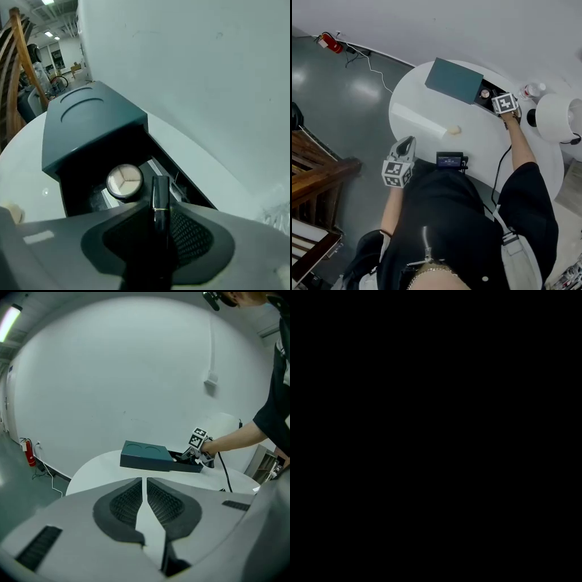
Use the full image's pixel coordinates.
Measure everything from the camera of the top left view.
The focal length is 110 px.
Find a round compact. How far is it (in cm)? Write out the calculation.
Position in the image: (124, 180)
Edges: (113, 197), (134, 165)
Span in pixels = sqrt((134 - 113)^2 + (197 - 165)^2) = 38 px
Physical span ≈ 4.9 cm
Distance = focal length * physical span / span in pixels = 110 * 4.9 / 38 = 14.2 cm
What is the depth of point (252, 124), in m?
0.105
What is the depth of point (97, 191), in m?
0.138
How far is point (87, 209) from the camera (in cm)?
12.1
